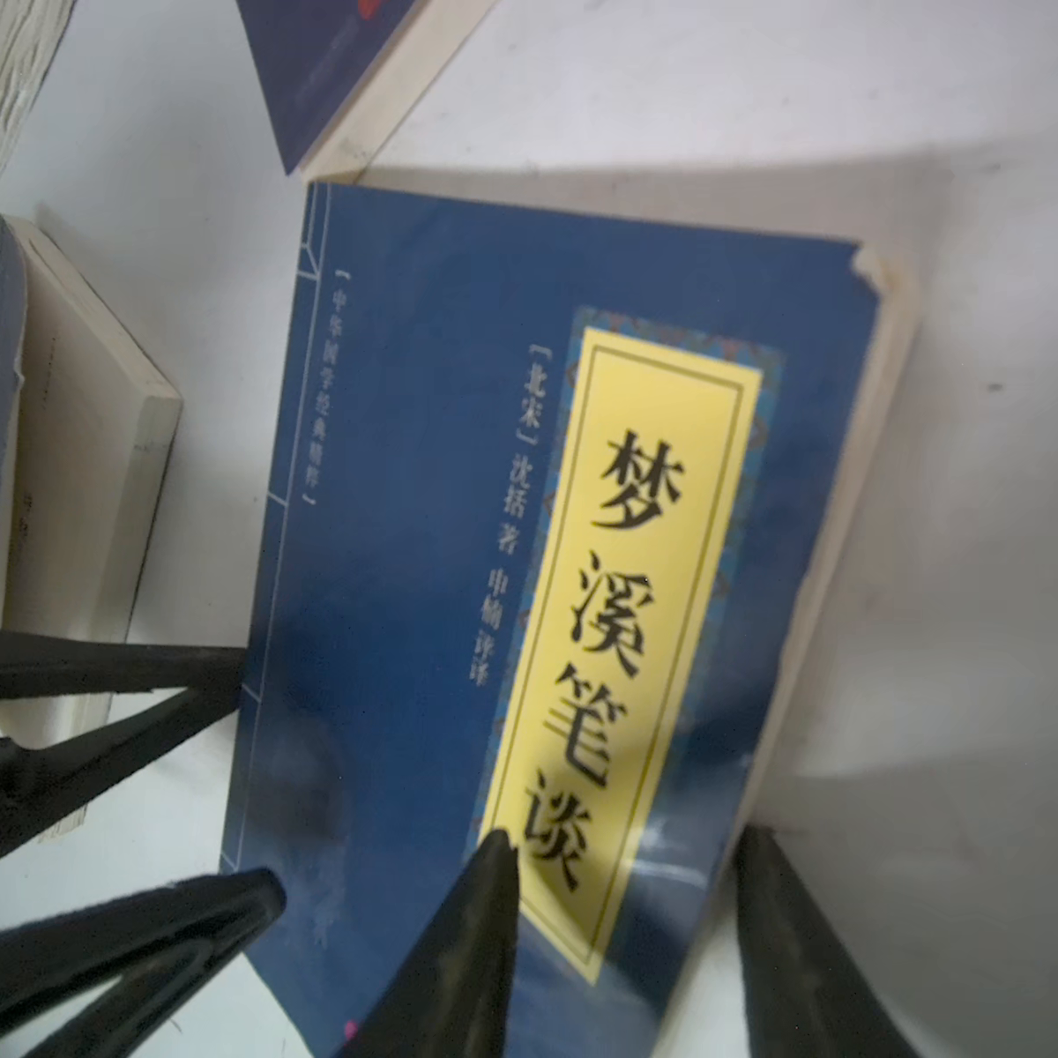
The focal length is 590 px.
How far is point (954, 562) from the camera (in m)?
0.08
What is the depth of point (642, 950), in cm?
9.4
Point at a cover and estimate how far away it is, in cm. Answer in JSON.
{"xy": [315, 41], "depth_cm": 12.6}
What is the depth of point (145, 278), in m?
0.17
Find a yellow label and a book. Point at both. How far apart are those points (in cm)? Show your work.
Yellow label: pixel (661, 409), depth ~ 8.7 cm
Book: pixel (585, 406), depth ~ 9.4 cm
Offset in the image plane ~ 1.2 cm
Depth offset = 9.4 - 8.7 = 0.7 cm
Straight-line distance = sqrt(offset in the image plane**2 + depth offset**2) = sqrt(1.2**2 + 0.7**2) = 1.4 cm
